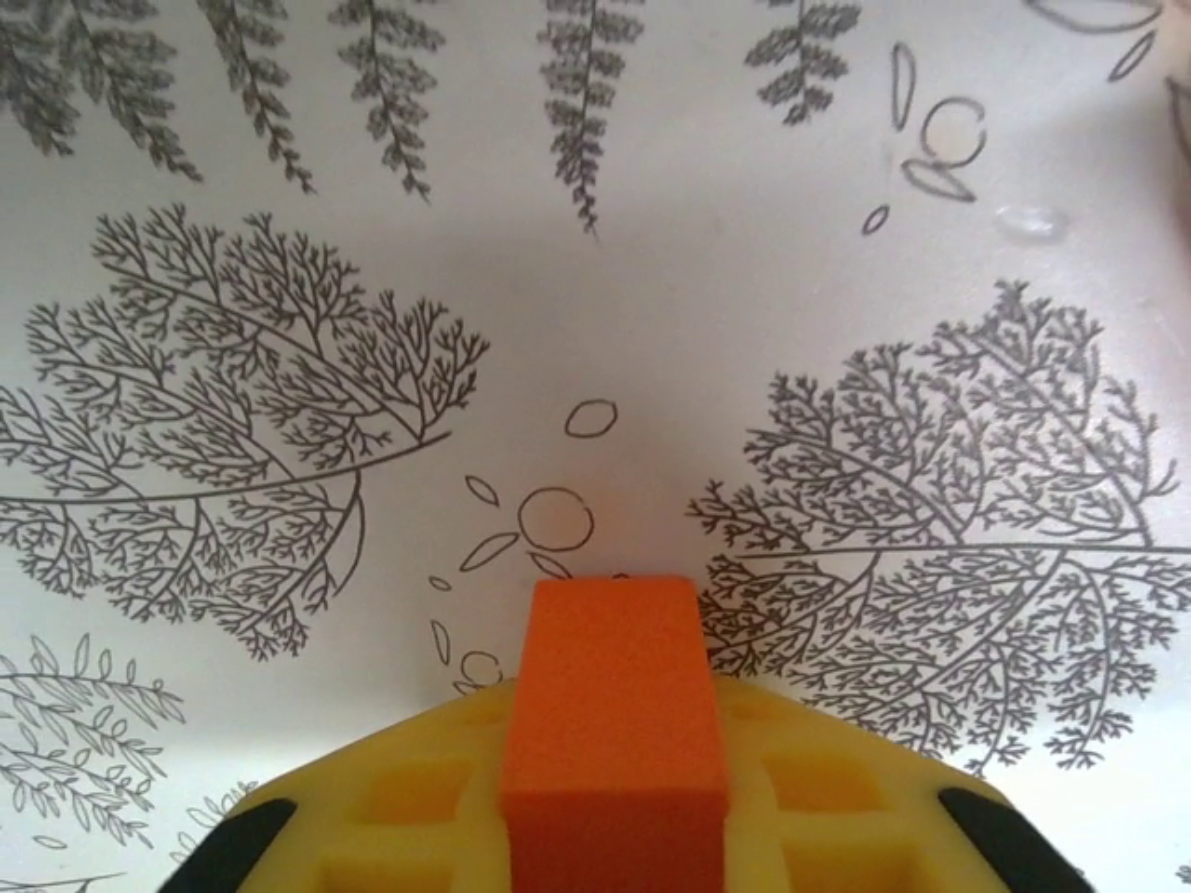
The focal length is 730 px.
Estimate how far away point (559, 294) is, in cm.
7.7
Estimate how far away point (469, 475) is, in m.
0.09
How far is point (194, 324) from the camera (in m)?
0.08
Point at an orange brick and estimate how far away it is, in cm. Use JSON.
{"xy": [615, 719], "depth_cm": 6.8}
